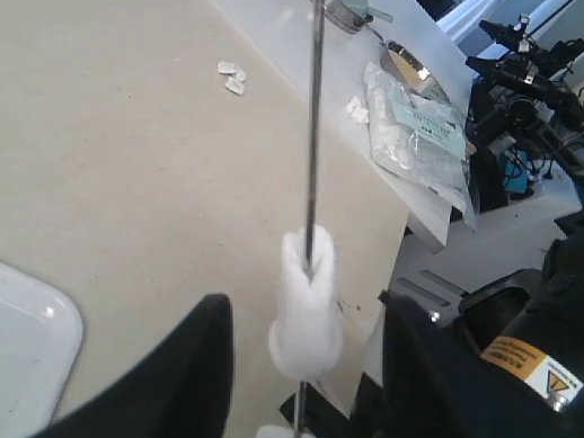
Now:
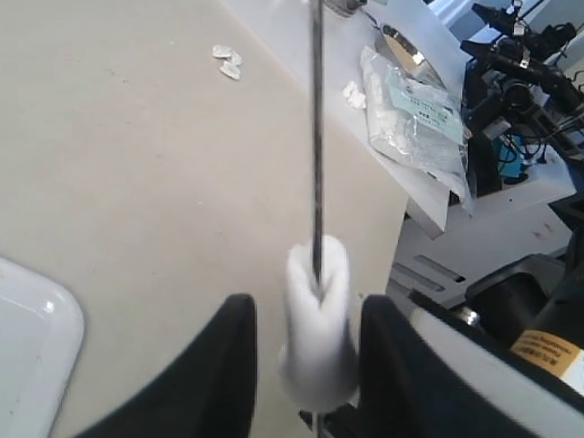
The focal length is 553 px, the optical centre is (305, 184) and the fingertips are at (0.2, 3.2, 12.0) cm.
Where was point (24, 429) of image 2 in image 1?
[21, 427]
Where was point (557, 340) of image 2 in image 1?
[525, 346]
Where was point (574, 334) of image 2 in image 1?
[541, 341]
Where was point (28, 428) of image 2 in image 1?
[26, 425]
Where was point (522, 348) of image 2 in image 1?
[492, 353]
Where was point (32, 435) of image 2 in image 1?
[29, 431]
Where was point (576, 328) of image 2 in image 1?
[544, 335]
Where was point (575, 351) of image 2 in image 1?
[541, 357]
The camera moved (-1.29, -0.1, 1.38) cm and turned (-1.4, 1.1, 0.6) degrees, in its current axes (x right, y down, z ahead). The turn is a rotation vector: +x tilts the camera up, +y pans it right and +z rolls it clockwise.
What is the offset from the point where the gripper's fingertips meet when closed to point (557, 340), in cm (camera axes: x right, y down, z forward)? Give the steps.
Same point in image 1: (525, 346)
Lens distortion: small
With the camera's turn undone = (525, 346) rotated by (1.4, -1.1, -0.6) degrees = (513, 328)
Shift in x = 513 - 557 = -44 px
Pixels from centre = 513 - 305 = 208 px
Depth = (focal length * move right - pixels from centre * move ahead) / shift = (553 * (-1.29) - 208 * 1.38) / (-44) = (-713.37 - 287.04) / (-44) = -1000.41 / (-44) = 22.7 cm
Right of the camera ~ 10.2 cm
Down from the camera ~ 6.3 cm
From the fingertips = (right, down, depth) - fingertips = (10.2, 6.3, 22.7) - (0.2, 3.2, 12.0) = (10.0, 3.1, 10.7) cm
If I closed now, would that point be between the fingertips? no
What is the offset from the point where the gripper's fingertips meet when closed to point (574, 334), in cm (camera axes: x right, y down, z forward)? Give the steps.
Same point in image 1: (541, 341)
Lens distortion: small
With the camera's turn undone = (541, 341) rotated by (1.4, -1.1, -0.6) degrees = (529, 323)
Shift in x = 529 - 574 = -45 px
Pixels from centre = 529 - 305 = 224 px
Depth = (focal length * move right - pixels from centre * move ahead) / shift = (553 * (-1.29) - 224 * 1.38) / (-45) = (-713.37 - 309.12) / (-45) = -1022.49 / (-45) = 22.7 cm
Right of the camera ~ 10.9 cm
Down from the camera ~ 6.1 cm
From the fingertips = (right, down, depth) - fingertips = (10.9, 6.1, 22.7) - (0.2, 3.2, 12.0) = (10.7, 2.9, 10.7) cm
If I closed now, would that point be between the fingertips? no
